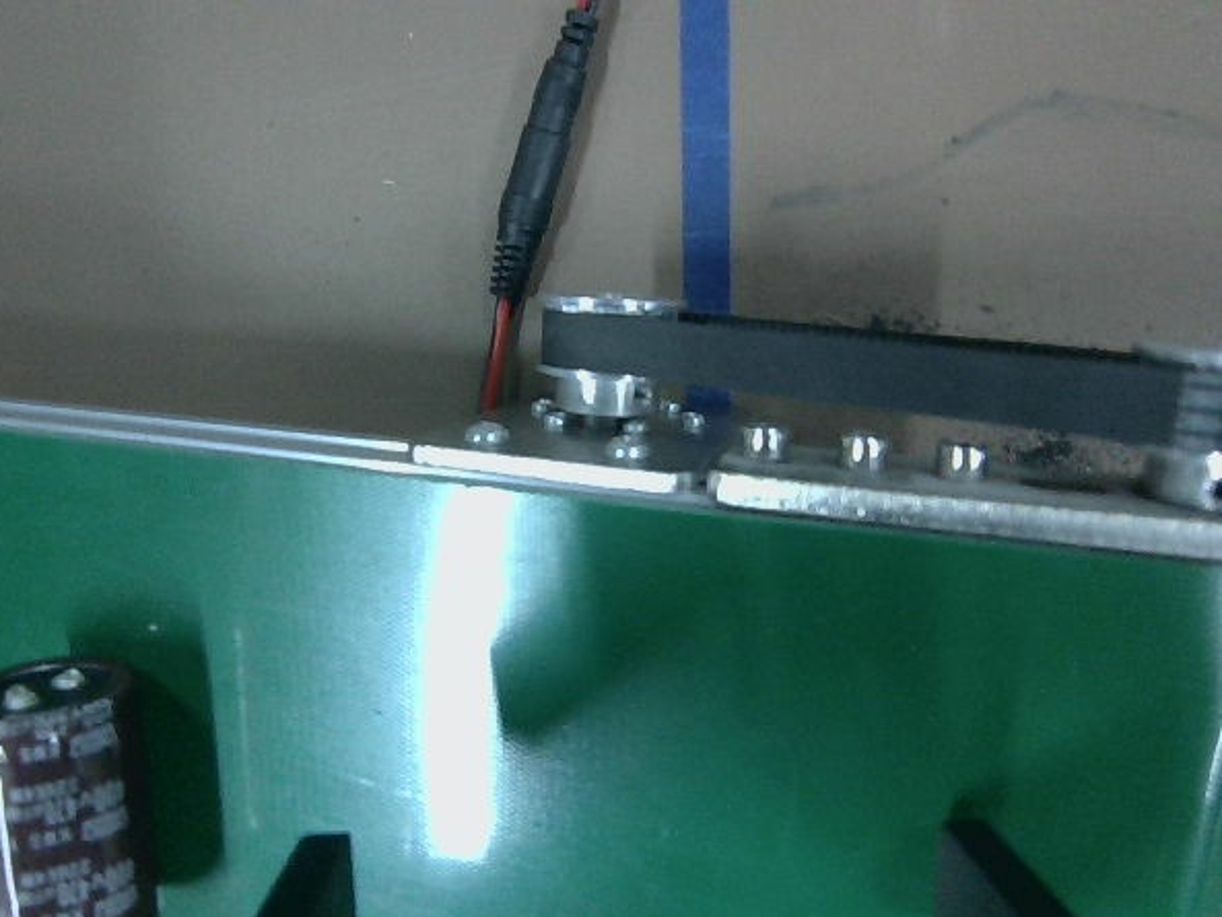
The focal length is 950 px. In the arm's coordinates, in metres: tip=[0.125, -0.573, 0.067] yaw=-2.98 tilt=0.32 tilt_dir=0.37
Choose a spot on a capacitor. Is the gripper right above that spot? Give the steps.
Capacitor: pixel (48, 732)
Where the gripper would land: (645, 833)
Error right in the image ≈ -0.101 m
Error up in the image ≈ 0.018 m
Image right, in the arm's axes = (cos(yaw), sin(yaw)) = (cos(-2.98), sin(-2.98)) = (-0.987, -0.161)
Image up, in the arm's axes = (-sin(yaw), cos(yaw)) = (0.161, -0.987)
Move = error right · image right + error up · image up = -0.101 · (-0.987, -0.161) + 0.018 · (0.161, -0.987) = (0.103, -0.002) m
Goal = tip + move = (0.125, -0.573) + (0.103, -0.002) = (0.228, -0.575) m
Length of the move = √(0.103² + (-0.002)²) = 0.103 m
Lined up (within 0.02 m)? 0.103 ≥ 0.02, so no
